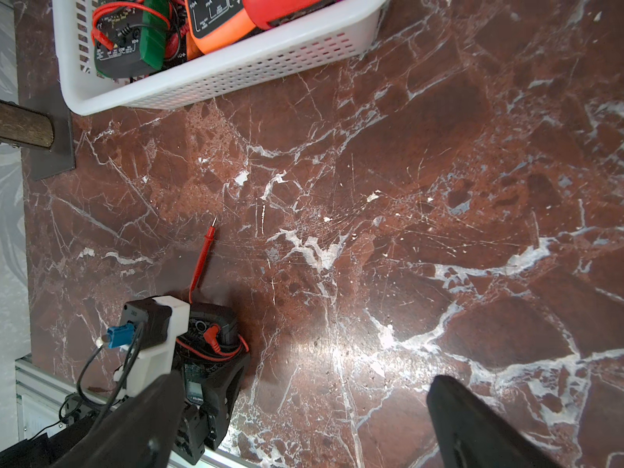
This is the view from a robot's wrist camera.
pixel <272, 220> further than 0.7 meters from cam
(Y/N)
N

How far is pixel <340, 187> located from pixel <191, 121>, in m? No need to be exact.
0.22 meters

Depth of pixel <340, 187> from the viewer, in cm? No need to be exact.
27 centimeters

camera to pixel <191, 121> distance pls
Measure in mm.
343 millimeters

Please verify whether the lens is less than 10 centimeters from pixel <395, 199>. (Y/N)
N

